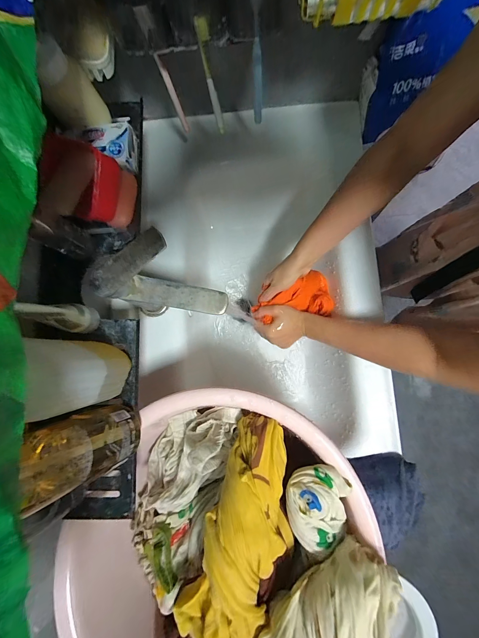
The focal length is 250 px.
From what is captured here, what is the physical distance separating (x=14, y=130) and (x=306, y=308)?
0.445 metres

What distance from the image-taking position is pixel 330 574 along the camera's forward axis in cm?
25.9

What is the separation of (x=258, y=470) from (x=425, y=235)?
518mm

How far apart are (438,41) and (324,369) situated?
0.570 meters

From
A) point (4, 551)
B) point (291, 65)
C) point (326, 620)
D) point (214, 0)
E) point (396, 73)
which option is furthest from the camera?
point (291, 65)

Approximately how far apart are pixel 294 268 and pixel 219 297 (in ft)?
0.531

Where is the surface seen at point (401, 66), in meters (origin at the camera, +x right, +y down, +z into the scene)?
(0.265, -0.413, 0.392)

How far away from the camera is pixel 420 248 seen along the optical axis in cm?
49.1

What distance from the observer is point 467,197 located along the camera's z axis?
17.60 inches

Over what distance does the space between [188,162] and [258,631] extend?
0.742 metres

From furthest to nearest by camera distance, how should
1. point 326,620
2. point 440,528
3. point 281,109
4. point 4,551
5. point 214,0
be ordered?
point 440,528, point 281,109, point 214,0, point 326,620, point 4,551

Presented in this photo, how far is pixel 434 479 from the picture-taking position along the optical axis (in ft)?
3.598

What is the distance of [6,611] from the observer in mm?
128

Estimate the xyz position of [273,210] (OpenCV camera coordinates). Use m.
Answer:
(0.085, -0.273, 0.620)

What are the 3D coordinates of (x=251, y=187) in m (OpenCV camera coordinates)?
(0.029, -0.316, 0.594)

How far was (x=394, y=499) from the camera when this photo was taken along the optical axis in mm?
401

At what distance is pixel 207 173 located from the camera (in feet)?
1.833

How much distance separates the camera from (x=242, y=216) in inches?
24.27

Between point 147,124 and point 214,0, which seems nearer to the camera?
point 214,0

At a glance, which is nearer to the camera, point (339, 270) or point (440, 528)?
point (339, 270)

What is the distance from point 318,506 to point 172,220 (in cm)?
57.2

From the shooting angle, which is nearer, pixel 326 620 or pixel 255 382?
pixel 326 620

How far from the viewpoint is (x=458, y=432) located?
1.114 m
